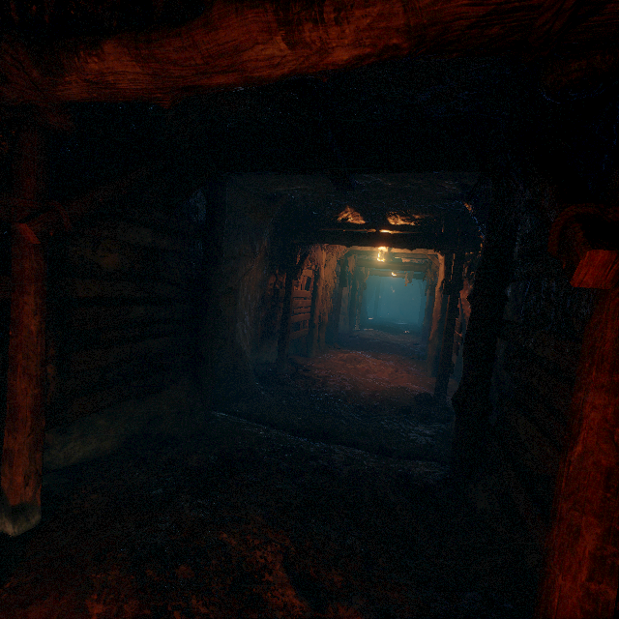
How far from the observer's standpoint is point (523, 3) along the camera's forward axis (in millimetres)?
1211

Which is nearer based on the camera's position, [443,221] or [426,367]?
[443,221]

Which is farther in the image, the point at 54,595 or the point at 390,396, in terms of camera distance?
the point at 390,396

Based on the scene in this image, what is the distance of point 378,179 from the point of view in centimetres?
545

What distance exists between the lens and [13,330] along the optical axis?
276cm

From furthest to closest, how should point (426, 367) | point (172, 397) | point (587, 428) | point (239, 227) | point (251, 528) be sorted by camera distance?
point (426, 367) → point (239, 227) → point (172, 397) → point (251, 528) → point (587, 428)

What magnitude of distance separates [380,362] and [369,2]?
10.4 metres

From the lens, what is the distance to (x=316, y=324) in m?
11.1

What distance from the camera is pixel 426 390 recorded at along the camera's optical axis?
8.55 m

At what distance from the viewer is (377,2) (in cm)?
134

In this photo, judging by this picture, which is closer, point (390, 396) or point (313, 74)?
point (313, 74)

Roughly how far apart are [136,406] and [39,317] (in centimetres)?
218

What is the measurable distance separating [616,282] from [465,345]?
2847 mm

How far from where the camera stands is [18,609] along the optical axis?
2.19 m

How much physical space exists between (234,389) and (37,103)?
17.5ft

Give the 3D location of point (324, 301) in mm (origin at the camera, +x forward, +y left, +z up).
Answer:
(12000, -581, 319)

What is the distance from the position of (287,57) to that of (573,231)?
1.64 metres

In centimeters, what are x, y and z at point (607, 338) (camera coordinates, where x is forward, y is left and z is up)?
(137, -132, -13)

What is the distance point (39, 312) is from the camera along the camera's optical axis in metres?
2.81

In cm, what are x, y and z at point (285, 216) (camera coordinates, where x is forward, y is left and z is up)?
(800, 61, 241)

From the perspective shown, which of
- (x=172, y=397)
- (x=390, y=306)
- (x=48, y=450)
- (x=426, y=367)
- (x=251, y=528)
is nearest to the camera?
(x=251, y=528)

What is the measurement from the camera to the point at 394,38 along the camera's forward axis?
1370mm

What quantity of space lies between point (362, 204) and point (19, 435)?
6.75m
